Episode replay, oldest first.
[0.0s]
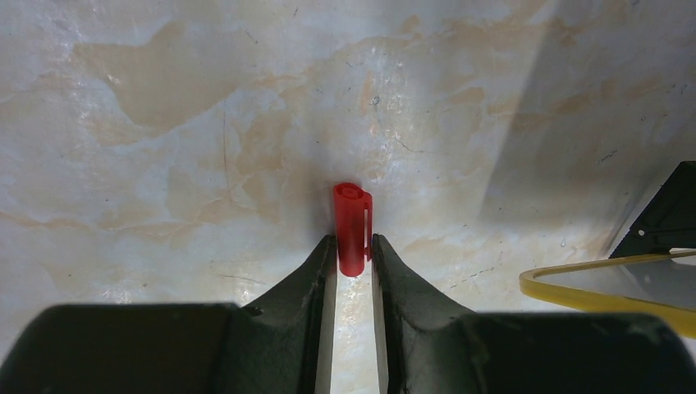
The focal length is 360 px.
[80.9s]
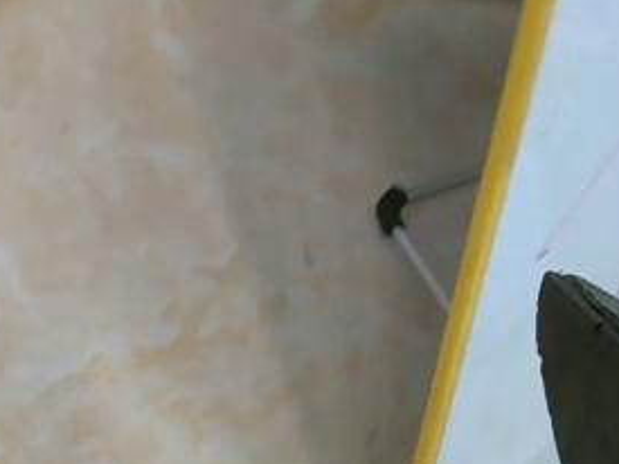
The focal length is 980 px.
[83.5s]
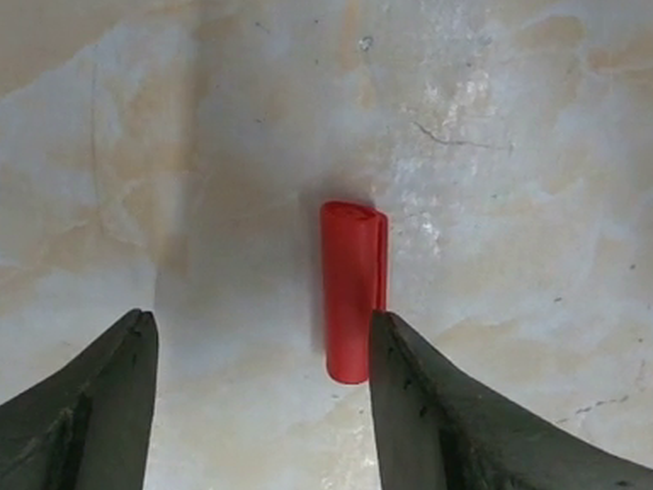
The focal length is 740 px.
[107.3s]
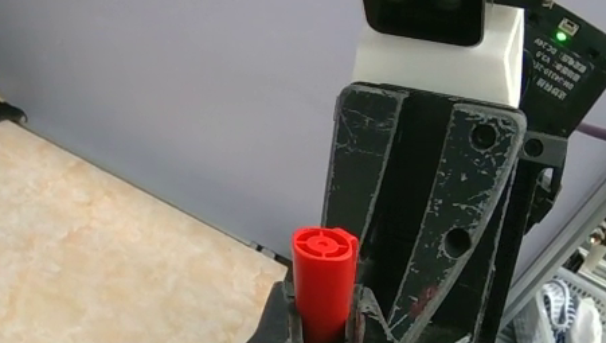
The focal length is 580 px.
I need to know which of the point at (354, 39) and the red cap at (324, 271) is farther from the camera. the point at (354, 39)
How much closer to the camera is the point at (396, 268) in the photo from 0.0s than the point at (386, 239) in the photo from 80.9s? 35.6cm
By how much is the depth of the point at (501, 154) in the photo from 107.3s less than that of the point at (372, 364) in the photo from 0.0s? 3.6cm
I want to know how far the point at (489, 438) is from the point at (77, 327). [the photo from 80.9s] 15.6cm
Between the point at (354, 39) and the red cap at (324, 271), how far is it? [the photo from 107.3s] 67.5cm
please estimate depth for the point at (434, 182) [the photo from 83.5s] 15.6cm
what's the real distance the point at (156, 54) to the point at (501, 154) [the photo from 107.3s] 70.8cm
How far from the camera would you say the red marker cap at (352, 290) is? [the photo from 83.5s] 15.8cm
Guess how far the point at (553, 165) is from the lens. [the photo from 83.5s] 15.9cm
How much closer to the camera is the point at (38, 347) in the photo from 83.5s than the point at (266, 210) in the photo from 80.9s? 27.6cm
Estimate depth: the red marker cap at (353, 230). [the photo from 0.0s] 14.2cm
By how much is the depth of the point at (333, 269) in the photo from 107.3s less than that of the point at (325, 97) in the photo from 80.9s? 36.7cm
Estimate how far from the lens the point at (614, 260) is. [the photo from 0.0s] 16.4cm
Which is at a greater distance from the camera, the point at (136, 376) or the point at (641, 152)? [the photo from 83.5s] the point at (641, 152)
